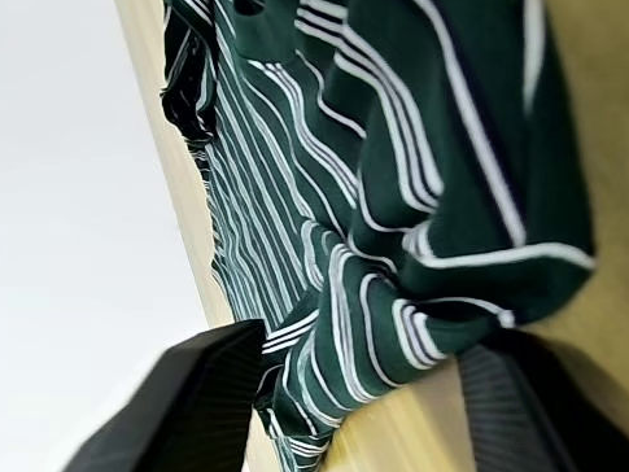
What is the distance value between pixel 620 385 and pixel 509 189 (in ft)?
0.128

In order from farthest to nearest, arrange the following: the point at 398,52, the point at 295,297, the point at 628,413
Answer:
the point at 295,297 → the point at 398,52 → the point at 628,413

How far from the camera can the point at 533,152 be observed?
61mm

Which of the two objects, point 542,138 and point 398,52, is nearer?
point 542,138

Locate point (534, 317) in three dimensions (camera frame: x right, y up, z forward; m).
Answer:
(0.039, -0.014, 0.065)

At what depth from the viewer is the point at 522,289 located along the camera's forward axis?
6.5cm

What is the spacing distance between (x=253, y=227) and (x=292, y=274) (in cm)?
6.3

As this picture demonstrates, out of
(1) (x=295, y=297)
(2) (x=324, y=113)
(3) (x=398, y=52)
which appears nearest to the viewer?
(3) (x=398, y=52)

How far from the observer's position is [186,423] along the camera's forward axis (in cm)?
6.0

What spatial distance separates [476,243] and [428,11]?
41mm

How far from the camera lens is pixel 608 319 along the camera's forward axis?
6.2 centimetres

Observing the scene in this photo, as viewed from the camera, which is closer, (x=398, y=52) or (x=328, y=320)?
(x=398, y=52)

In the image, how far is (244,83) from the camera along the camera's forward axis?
19.6 cm

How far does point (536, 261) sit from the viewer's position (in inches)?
2.49

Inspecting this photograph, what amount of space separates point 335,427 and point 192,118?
0.228 metres

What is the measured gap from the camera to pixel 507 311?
68mm

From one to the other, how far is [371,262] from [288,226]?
75mm

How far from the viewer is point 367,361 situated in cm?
10.3

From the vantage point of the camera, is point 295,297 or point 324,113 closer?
point 324,113

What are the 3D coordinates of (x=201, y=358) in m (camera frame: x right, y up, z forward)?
(-0.020, -0.022, 0.069)

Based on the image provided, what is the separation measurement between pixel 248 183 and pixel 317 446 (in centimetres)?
14.8

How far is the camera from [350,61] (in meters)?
0.095

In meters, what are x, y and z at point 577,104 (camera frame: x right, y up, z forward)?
(0.041, 0.020, 0.061)
